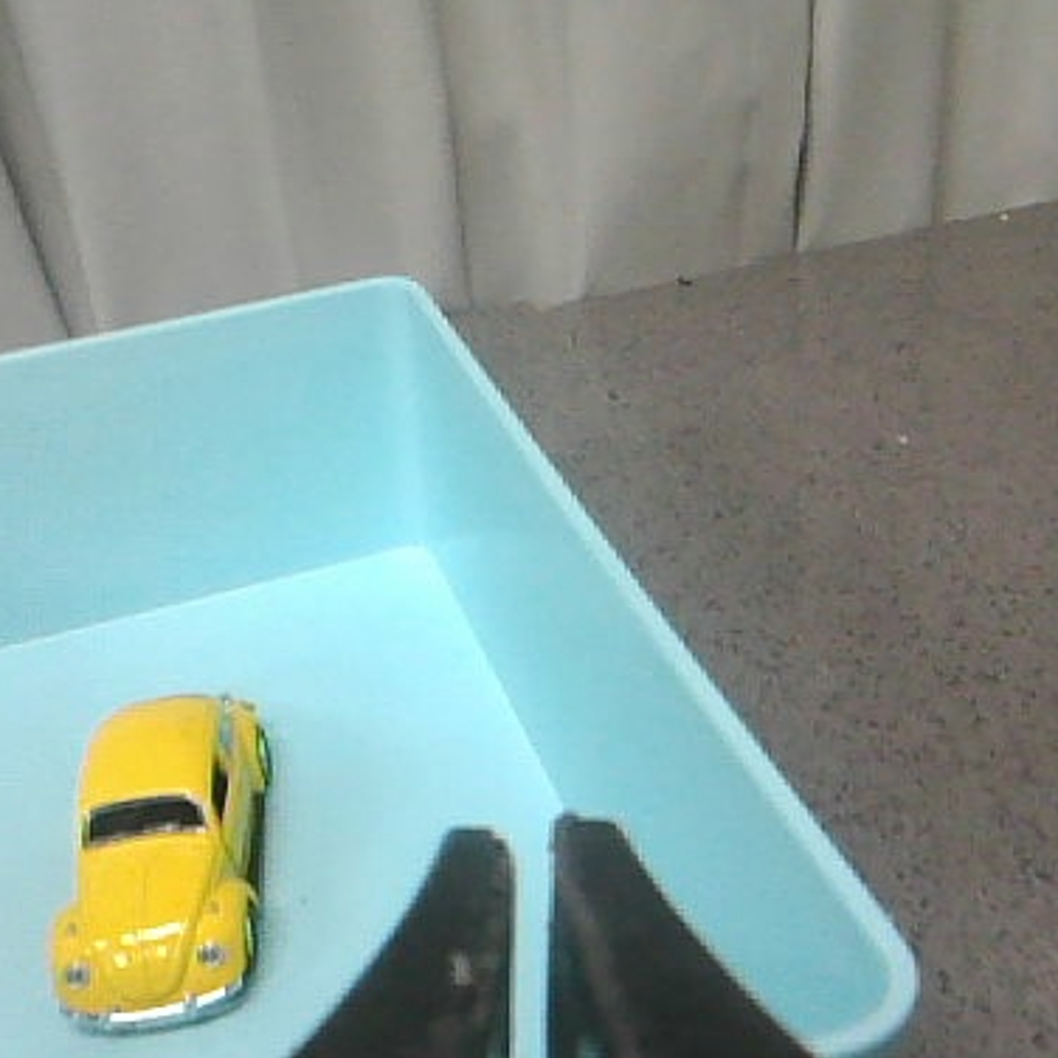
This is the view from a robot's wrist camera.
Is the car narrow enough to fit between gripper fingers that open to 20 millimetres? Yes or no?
No
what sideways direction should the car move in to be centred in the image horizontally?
Right
